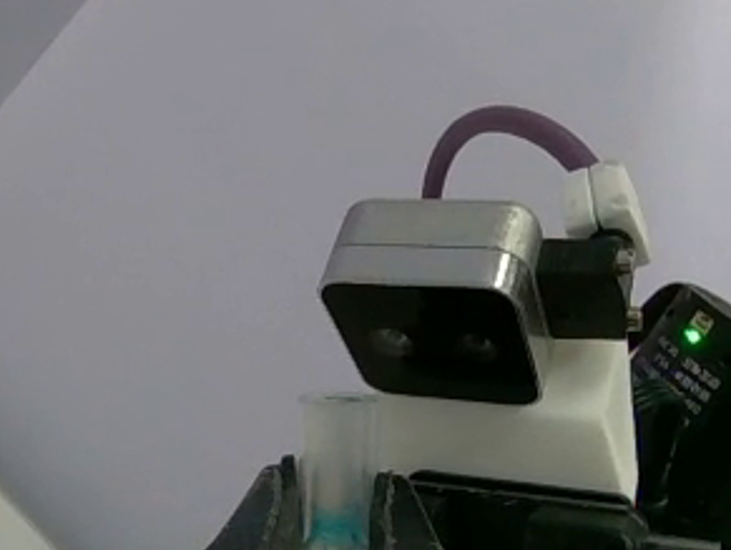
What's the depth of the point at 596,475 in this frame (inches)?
The depth is 7.9 in.
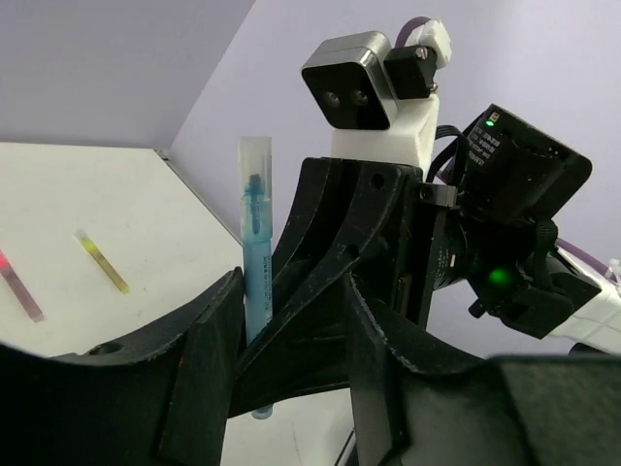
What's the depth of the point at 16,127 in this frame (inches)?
The depth is 23.7 in.
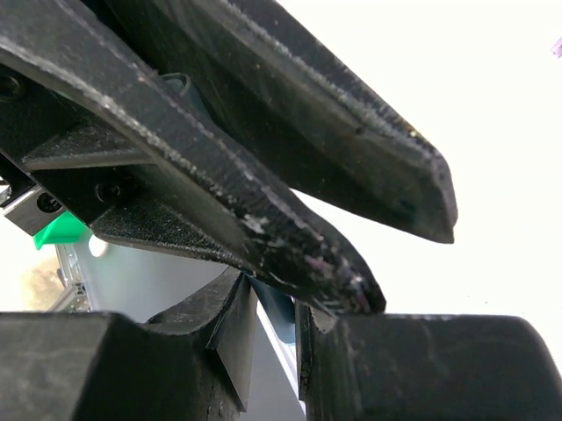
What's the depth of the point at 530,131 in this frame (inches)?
The depth is 13.4 in.
